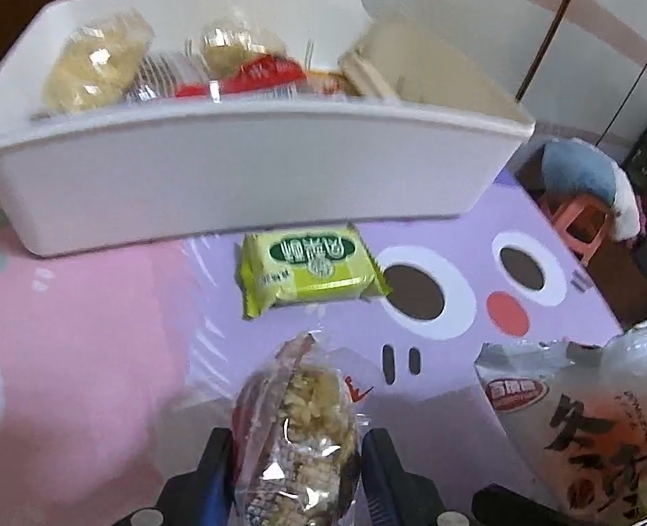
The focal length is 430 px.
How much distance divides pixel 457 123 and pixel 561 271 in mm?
159

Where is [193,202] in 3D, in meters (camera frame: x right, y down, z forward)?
(-0.064, -0.031, 0.206)

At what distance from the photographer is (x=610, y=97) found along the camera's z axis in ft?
4.586

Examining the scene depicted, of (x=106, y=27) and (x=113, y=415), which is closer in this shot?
(x=113, y=415)

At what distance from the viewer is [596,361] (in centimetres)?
13.6

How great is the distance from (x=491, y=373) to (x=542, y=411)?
2.4 centimetres

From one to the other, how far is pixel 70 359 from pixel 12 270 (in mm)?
72

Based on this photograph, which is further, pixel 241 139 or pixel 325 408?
pixel 241 139

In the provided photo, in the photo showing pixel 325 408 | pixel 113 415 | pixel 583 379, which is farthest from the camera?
pixel 113 415

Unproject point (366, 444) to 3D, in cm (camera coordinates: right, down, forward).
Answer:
(1.2, 4.7, 10.4)

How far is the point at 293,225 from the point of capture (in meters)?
0.249

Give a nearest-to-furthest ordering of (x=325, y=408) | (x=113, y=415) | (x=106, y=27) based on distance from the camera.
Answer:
1. (x=325, y=408)
2. (x=113, y=415)
3. (x=106, y=27)

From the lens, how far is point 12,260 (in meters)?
0.192

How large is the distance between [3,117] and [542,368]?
276 millimetres

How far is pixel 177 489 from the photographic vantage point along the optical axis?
0.079m

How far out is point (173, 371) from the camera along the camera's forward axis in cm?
17.5

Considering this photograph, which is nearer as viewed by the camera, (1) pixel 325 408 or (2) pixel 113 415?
(1) pixel 325 408

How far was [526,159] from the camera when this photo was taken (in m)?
1.540

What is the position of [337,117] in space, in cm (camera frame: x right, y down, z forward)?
(0.7, -6.8, 19.0)

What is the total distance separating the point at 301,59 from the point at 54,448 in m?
0.395

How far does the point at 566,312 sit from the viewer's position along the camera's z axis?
10.41 inches

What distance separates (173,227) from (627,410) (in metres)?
0.222

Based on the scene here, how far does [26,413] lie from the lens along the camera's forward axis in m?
0.144
